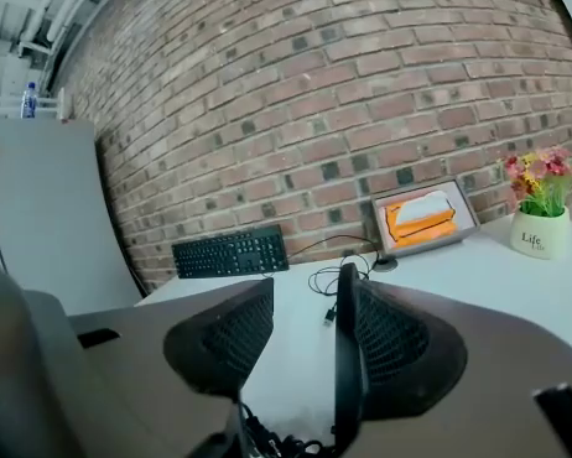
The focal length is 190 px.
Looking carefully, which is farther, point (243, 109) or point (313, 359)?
point (243, 109)

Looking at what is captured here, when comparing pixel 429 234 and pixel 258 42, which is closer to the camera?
pixel 429 234

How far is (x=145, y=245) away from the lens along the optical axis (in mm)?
732

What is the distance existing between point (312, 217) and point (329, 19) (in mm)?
522

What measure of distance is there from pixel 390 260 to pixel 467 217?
0.182 m

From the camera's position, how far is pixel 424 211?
29.1 centimetres

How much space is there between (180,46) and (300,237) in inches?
28.74

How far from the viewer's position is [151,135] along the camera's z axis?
1.782ft

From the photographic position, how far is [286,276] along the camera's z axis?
0.475 m

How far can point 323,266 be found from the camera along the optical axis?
1.529 ft

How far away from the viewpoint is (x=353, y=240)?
46.4cm

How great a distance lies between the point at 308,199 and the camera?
1.511 feet

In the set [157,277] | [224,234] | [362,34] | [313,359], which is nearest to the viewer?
[313,359]

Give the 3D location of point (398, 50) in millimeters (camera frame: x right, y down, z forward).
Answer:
(254, -411, 263)

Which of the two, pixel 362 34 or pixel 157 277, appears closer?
pixel 362 34

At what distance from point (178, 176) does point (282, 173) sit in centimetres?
35.5

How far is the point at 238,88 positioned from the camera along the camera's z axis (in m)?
0.409

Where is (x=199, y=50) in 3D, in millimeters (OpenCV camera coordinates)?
(-288, -521, 394)

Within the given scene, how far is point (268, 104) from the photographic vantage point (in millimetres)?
404

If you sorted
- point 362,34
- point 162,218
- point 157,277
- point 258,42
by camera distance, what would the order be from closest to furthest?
point 362,34 < point 258,42 < point 162,218 < point 157,277

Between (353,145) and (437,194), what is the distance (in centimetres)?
21.4

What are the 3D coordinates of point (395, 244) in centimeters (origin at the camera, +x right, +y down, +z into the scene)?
(19.9, 3.5, 31.2)

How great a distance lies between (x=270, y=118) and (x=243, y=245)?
0.346m
